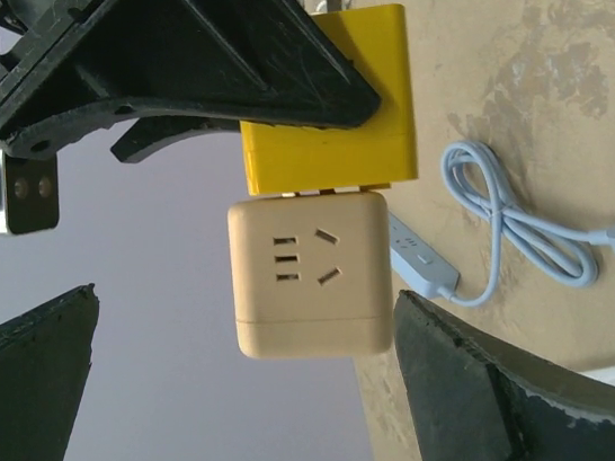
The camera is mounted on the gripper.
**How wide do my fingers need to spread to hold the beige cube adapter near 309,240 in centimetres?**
5 centimeters.

